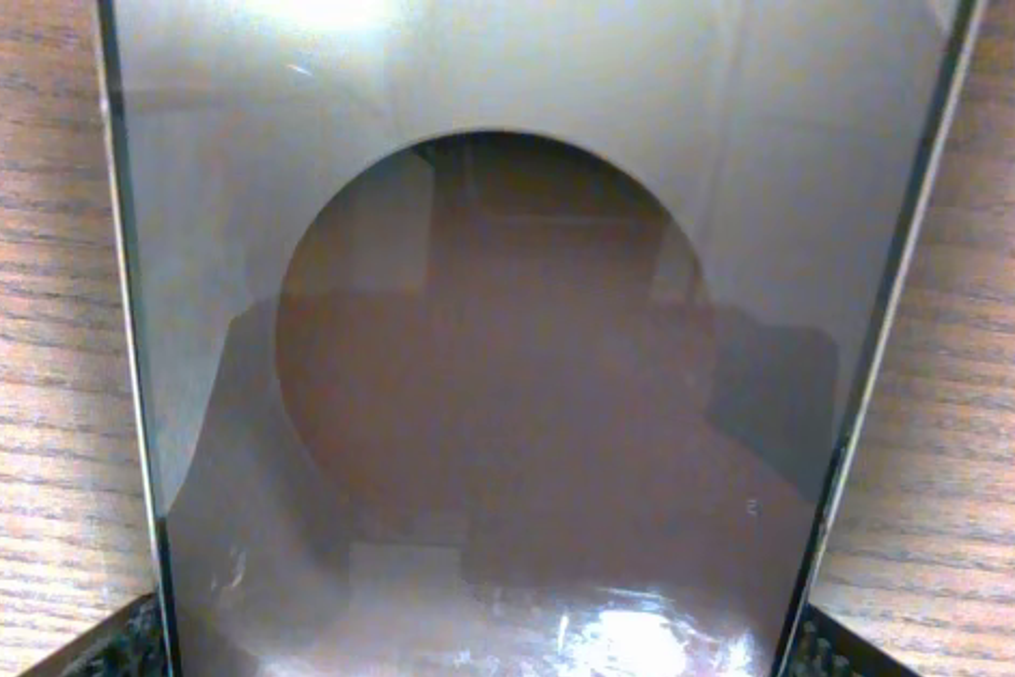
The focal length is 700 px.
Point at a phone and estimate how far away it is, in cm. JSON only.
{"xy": [518, 227], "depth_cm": 7.4}
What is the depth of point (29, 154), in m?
0.07
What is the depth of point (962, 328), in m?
0.08
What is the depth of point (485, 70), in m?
0.07
